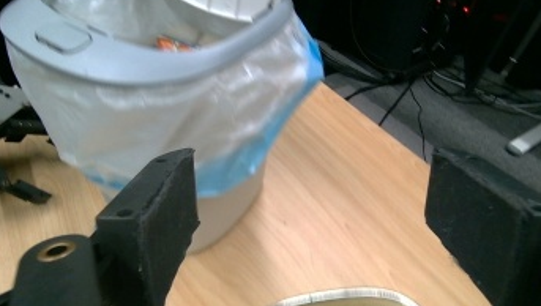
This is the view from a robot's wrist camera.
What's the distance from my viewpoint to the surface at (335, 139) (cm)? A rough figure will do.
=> Approximately 54 cm.
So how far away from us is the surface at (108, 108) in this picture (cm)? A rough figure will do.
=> Roughly 21 cm.
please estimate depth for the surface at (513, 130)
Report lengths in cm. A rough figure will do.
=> It's about 158 cm away.
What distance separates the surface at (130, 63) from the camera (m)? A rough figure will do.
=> 0.20 m or so.
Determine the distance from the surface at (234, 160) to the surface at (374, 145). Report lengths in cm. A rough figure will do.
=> I'd say 33 cm.
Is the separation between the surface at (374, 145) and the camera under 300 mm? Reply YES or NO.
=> NO
